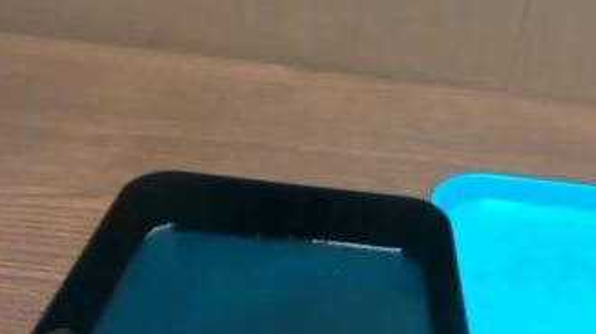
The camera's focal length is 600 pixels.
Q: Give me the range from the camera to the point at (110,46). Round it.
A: Close to 63 cm.
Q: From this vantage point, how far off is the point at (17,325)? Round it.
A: Estimated at 31 cm.
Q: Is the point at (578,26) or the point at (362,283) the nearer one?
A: The point at (362,283) is the nearer one.
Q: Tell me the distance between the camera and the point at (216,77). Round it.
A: I'd estimate 58 cm.
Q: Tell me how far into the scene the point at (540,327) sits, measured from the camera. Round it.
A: Estimated at 32 cm.
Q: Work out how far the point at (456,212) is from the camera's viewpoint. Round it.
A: Roughly 41 cm from the viewpoint.
